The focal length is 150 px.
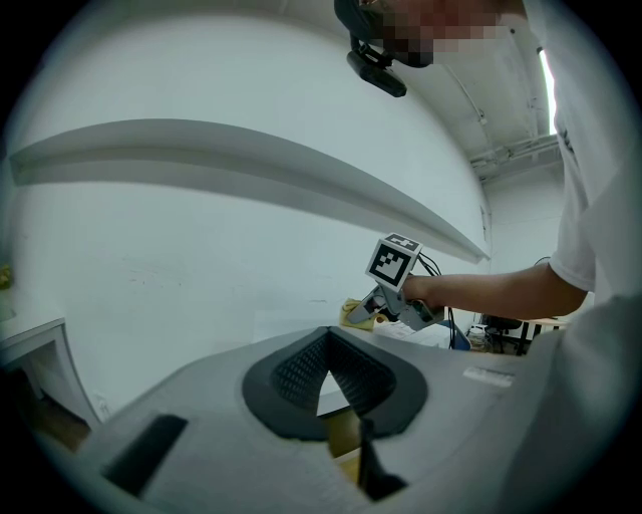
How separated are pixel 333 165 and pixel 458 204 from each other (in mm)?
1201

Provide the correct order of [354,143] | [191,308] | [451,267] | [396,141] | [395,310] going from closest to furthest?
[395,310], [191,308], [354,143], [396,141], [451,267]

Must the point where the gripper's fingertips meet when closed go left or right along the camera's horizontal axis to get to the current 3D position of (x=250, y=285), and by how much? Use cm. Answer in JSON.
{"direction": "left", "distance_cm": 25.2}

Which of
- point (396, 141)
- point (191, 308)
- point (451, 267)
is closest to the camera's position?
point (191, 308)

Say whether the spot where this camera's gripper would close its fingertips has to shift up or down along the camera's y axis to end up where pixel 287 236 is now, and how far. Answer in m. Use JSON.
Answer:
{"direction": "up", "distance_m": 0.128}

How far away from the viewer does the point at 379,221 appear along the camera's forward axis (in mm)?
771

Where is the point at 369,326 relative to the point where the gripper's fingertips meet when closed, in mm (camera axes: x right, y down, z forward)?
(91, 91, 176)

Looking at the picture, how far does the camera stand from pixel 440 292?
20.4 centimetres

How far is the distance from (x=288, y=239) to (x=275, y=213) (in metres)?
0.110

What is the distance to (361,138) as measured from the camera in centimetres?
52.3

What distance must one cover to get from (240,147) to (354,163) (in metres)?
0.413

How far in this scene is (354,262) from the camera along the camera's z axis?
2.230ft

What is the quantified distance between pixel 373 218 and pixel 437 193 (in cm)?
51.8

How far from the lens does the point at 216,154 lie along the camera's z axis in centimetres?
44.1

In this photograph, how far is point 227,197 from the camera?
1.541 feet

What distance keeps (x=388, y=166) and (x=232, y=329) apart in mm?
901

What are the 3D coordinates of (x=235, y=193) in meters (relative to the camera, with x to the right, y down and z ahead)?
(-0.311, -0.228, 0.482)

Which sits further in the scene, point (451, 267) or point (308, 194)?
point (451, 267)

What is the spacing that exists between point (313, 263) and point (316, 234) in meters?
0.119

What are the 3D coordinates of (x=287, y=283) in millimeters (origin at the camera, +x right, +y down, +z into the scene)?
(-125, 101, 544)

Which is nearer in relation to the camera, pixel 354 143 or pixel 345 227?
pixel 354 143

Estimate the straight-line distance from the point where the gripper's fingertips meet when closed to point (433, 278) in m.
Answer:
0.208

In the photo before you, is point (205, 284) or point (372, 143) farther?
point (372, 143)

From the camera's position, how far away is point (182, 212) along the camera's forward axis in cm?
39.9

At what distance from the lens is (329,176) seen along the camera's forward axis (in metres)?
0.591

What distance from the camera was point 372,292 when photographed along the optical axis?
0.250 meters

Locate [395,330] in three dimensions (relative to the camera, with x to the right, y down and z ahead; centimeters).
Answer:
(16.9, 17.0, 30.5)
